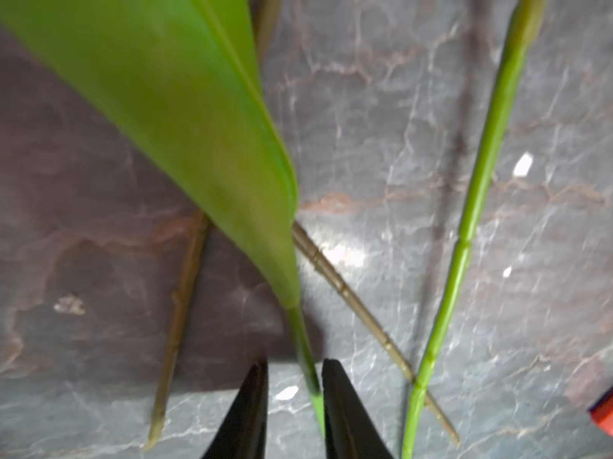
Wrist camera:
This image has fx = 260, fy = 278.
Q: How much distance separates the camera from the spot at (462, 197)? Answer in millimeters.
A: About 88 mm.
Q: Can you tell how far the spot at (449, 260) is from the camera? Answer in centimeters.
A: About 9.9 cm.
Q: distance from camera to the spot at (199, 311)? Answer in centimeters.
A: About 7.8 cm.
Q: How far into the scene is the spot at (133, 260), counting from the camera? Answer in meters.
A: About 0.066 m.
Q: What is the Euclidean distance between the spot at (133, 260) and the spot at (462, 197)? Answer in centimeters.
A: About 10.1 cm.
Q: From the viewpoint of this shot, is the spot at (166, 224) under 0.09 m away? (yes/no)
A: Yes.
